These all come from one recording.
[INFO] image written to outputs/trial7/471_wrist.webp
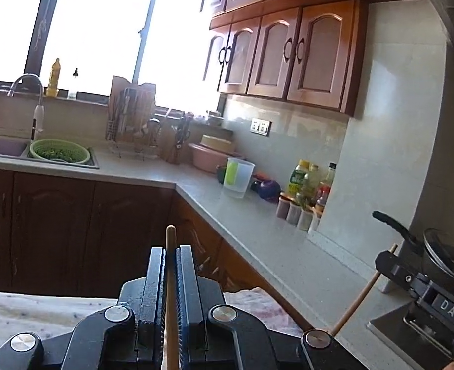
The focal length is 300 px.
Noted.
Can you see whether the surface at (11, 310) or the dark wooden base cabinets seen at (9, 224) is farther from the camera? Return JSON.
{"result": "dark wooden base cabinets seen at (9, 224)"}

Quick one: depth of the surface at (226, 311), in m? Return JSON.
{"result_m": 0.08}

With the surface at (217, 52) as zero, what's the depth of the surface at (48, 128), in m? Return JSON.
{"result_m": -0.27}

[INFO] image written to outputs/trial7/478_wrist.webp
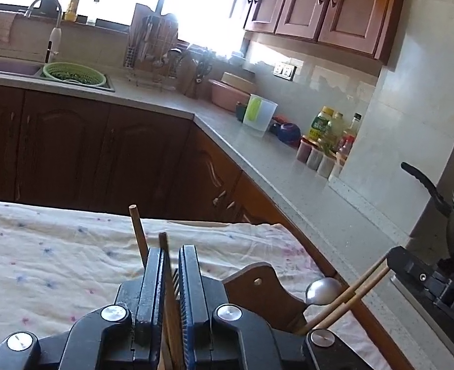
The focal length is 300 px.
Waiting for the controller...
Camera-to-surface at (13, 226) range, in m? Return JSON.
{"result_m": 0.37}

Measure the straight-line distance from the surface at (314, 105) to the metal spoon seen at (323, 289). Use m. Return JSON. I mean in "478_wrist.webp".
{"result_m": 1.29}

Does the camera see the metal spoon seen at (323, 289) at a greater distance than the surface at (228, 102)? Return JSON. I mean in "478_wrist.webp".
{"result": false}

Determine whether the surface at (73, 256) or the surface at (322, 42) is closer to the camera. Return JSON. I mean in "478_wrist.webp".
{"result": "surface at (73, 256)"}

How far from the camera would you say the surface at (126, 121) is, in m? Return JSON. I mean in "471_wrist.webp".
{"result_m": 1.50}

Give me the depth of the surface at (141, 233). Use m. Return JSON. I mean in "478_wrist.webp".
{"result_m": 0.15}

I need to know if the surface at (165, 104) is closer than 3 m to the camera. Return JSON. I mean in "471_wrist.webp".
{"result": true}

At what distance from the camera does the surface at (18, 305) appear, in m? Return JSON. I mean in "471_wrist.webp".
{"result_m": 0.42}

